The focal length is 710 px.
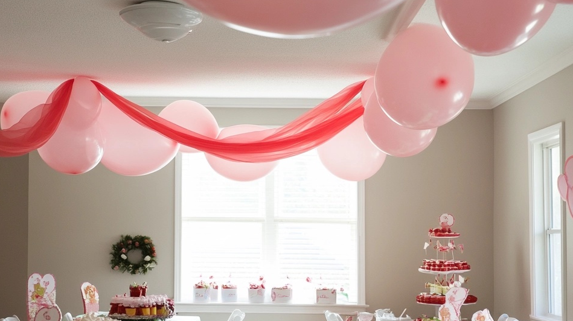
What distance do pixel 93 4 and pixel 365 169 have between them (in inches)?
82.3

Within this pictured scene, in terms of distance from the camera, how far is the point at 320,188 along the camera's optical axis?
7013mm

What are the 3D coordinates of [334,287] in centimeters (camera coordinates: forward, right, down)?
(684, 47, 123)

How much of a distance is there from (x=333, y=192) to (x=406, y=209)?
719mm

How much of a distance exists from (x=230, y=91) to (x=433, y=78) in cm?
353

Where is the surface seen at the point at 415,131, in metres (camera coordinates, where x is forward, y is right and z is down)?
(3.94, 0.71, -0.16)

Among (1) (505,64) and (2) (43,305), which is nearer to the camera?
(2) (43,305)

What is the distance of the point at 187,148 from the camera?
5301mm

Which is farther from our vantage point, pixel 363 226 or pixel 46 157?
pixel 363 226

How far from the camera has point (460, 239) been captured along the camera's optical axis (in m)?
6.83

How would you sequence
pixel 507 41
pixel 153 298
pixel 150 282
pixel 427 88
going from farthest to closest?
pixel 150 282
pixel 153 298
pixel 427 88
pixel 507 41

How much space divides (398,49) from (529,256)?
127 inches

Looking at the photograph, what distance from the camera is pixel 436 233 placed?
244 inches

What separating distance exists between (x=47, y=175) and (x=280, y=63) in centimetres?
297

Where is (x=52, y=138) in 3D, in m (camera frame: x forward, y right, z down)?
(4.39, -1.47, -0.14)

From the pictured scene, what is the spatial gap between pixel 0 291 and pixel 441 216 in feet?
14.5

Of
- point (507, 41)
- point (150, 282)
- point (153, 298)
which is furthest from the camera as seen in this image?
point (150, 282)

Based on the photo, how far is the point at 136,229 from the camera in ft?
22.4

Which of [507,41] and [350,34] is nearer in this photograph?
[507,41]

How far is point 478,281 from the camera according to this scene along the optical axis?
6770 millimetres

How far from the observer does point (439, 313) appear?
468 centimetres

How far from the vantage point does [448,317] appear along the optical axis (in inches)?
180

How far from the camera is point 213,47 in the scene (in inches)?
189
